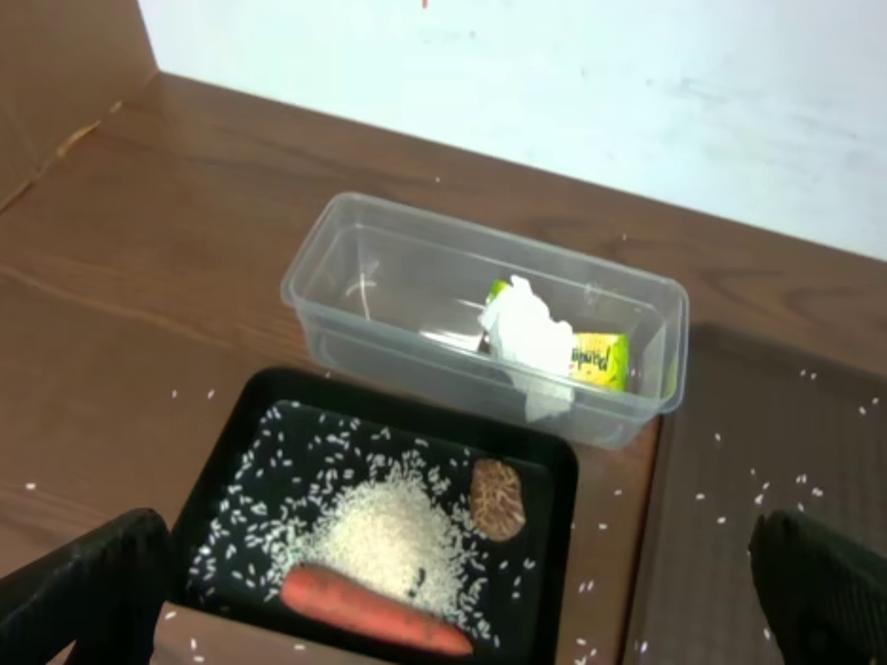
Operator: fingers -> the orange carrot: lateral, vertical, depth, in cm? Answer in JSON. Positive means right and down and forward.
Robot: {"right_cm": -9.5, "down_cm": 27.1, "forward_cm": 21.6}
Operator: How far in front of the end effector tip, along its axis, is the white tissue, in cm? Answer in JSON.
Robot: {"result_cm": 40.7}
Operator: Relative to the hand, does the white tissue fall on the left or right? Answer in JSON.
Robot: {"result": "right"}
